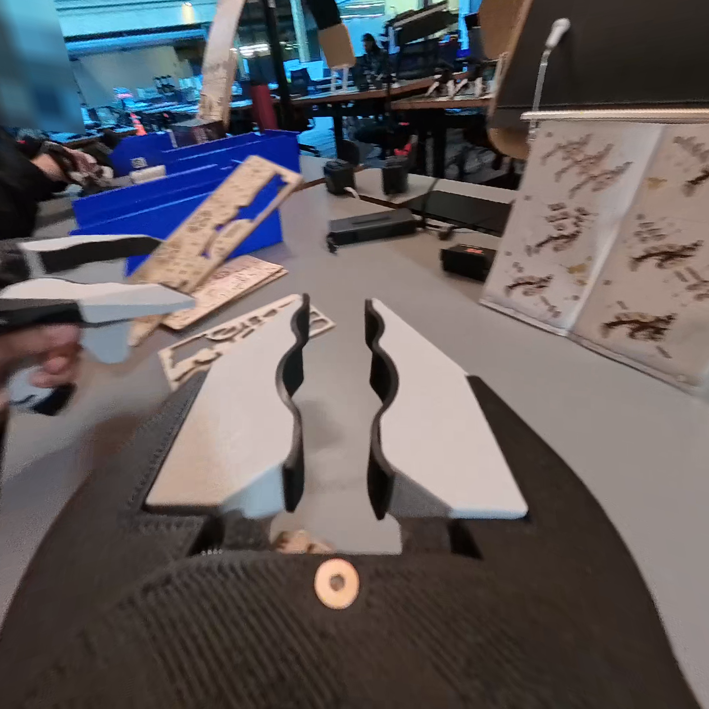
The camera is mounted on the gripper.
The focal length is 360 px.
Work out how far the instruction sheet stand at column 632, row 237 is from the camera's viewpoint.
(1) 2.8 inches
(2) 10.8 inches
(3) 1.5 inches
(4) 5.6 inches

2

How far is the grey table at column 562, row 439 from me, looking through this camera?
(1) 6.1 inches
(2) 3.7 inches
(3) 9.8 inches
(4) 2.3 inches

3

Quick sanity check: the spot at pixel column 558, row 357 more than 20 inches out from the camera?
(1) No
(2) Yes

1

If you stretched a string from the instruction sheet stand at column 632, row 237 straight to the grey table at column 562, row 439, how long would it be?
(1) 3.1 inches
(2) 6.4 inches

2

